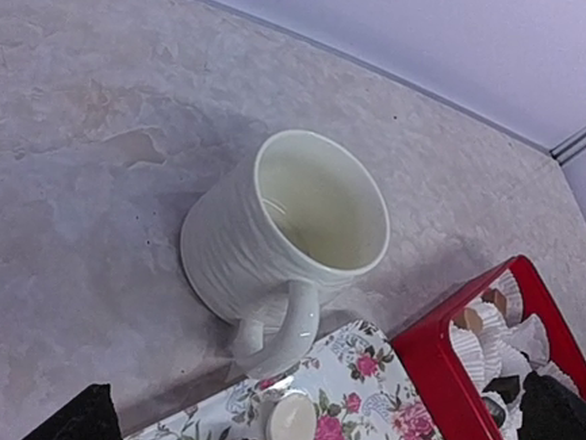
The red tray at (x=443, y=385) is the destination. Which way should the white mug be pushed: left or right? right
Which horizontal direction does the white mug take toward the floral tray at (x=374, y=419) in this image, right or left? right
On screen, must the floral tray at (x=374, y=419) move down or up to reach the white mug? up
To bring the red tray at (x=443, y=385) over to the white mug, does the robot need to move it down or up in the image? up
